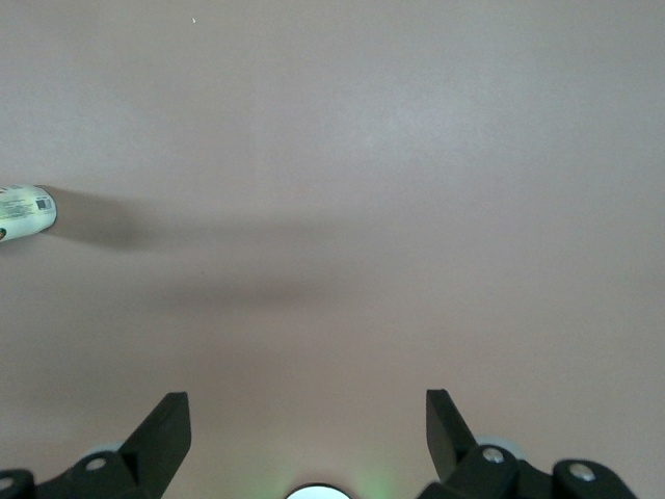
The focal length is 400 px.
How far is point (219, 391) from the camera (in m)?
0.675
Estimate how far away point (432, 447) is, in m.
0.140
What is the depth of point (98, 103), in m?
0.585
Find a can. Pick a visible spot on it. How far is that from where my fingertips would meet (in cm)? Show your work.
Where the fingertips would meet: at (308, 397), depth ≈ 16.4 cm
Can: at (28, 212), depth ≈ 55.8 cm
Forward = object depth - fingertip depth = 55.8 - 16.4 = 39.4 cm
Right of the fingertips ≈ -41.8 cm
Down from the fingertips ≈ -11.4 cm
Straight-line distance = √(forward² + right² + down²) = √(39.4² + (-41.8)² + (-11.4)²) = 58.6 cm
